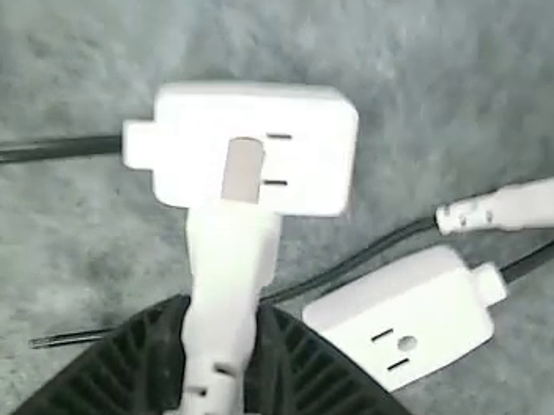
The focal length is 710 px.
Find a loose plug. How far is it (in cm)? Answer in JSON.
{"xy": [531, 206], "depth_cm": 19.4}
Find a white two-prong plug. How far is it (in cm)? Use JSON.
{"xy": [219, 290], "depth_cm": 11.9}
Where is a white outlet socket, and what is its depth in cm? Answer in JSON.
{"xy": [295, 148], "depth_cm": 17.9}
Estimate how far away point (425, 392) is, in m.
0.237
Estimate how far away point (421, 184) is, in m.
0.206
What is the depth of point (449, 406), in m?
0.240
